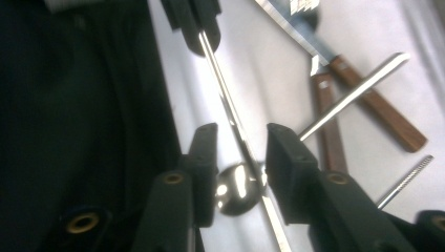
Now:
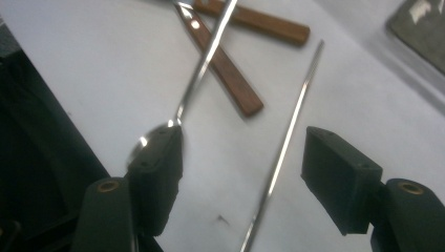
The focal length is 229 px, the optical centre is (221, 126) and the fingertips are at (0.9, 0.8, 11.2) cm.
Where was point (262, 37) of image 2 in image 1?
[377, 124]
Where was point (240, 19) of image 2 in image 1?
[368, 101]
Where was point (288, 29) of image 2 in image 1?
[407, 133]
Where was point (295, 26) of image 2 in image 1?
[415, 133]
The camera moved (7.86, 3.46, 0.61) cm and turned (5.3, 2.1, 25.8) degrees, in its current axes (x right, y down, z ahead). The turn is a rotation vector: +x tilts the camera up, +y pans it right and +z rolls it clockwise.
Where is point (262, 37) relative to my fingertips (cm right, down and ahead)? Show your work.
Same point in image 1: (377, 124)
Lens distortion: small
With the camera's turn undone = (377, 124) rotated by (-5.3, -2.1, -25.8) degrees = (353, 81)
Parallax in x = 353 - 262 = 91 px
Pixels from centre = 353 - 221 = 132 px
Depth = (focal length × move right - pixels from centre × move ahead) / parallax = (229 × 7.86 - 132 × 0.61) / 91 = (1799.94 - 80.52) / 91 = 1719.42 / 91 = 18.9 cm
Right of the camera = (x - centre x) × depth / focal length = (262 - 221) × 18.9 / 229 = 3.4 cm
Down from the camera = (y - centre y) × depth / focal length = (37 - 126) × 18.9 / 229 = -7.3 cm
Offset = (right, down, depth) - fingertips = (3.4, -7.3, 18.9) - (0.9, 0.8, 11.2) = (2.5, -8.1, 7.7) cm
Would closing now pinch that exact spot? no
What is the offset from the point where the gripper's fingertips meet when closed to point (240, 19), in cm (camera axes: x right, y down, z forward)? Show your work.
Same point in image 1: (368, 101)
Lens distortion: small
With the camera's turn undone = (368, 101) rotated by (-5.3, -2.1, -25.8) degrees = (334, 65)
Parallax in x = 334 - 240 = 94 px
Pixels from centre = 334 - 221 = 113 px
Depth = (focal length × move right - pixels from centre × move ahead) / parallax = (229 × 7.86 - 113 × 0.61) / 94 = (1799.94 - 68.93) / 94 = 1731.01 / 94 = 18.4 cm
Right of the camera = (x - centre x) × depth / focal length = (240 - 221) × 18.4 / 229 = 1.5 cm
Down from the camera = (y - centre y) × depth / focal length = (19 - 126) × 18.4 / 229 = -8.6 cm
Offset = (right, down, depth) - fingertips = (1.5, -8.6, 18.4) - (0.9, 0.8, 11.2) = (0.6, -9.4, 7.2) cm
Would closing now pinch that exact spot? no
